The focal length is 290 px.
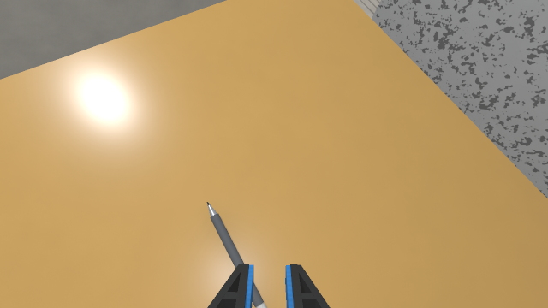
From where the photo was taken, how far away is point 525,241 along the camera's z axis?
0.904 feet

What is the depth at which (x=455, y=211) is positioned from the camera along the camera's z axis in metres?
0.278

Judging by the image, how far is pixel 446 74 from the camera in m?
0.557

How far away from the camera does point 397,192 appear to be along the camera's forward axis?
278mm

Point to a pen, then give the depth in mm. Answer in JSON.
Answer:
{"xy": [232, 251], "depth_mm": 230}

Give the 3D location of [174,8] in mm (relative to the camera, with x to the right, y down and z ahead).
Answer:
(-212, -309, 625)

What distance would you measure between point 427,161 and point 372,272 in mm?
128

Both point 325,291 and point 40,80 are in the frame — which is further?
point 40,80

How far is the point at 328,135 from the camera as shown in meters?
0.293

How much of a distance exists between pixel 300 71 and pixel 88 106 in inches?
8.34

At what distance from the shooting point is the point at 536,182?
20.34 inches

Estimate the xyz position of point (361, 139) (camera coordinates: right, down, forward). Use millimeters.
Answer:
(89, -15, 296)

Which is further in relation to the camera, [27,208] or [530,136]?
[530,136]

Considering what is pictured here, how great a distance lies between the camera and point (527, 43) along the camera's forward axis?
16.94 inches

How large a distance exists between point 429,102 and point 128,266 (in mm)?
335

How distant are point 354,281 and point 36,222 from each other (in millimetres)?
255

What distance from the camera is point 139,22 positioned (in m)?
0.604

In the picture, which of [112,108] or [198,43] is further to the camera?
[198,43]
